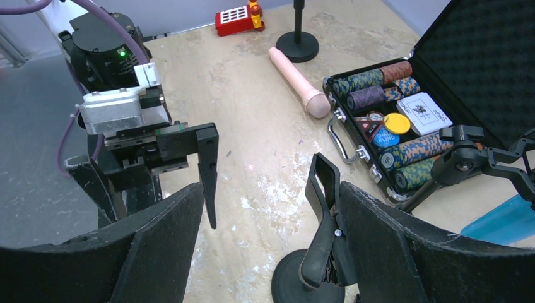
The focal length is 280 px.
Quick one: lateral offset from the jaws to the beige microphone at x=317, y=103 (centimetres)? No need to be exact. Right by 9 centimetres
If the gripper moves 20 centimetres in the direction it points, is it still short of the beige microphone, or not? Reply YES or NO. YES
